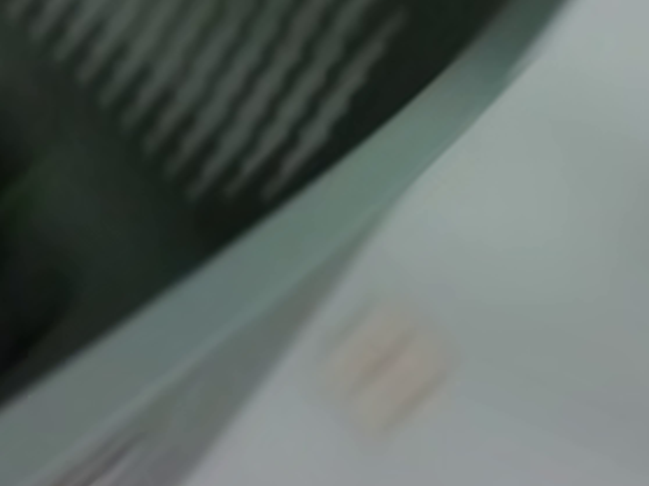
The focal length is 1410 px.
Q1. I'm trying to figure out if the spot at pixel [257, 263] or the spot at pixel [447, 319] is closer to the camera. Which?
A1. spot at pixel [257, 263]

Q2. Estimate the distance between the camera and the spot at pixel [398, 308]. Answer in millimetres. Roughly is fine. Just the number.
A2. 424

Q3. What is the Euclidean distance between the spot at pixel [201, 284] and the spot at pixel [619, 10]? Answer in millimetres. Roughly is fine. Just the number.
A3. 428

Q4. What distance is the spot at pixel [501, 356] from the camera at? Answer in millimetres. Roughly is fine. Just the number.
A4. 430

Q5. How much deeper does the spot at pixel [619, 10] sit in the image than the spot at pixel [289, 259]? Answer in millimetres. Roughly is fine. Just the number.
A5. 385

Q6. Can you tell how far the spot at pixel [201, 284] is from the camera? Answer in millimetres. Roughly is fine. Just the number.
A6. 180

Q7. Tell me how far it is between the spot at pixel [398, 308] and the spot at pixel [289, 259]. Answer in millimetres. Roughly is fine. Just the number.
A7. 237

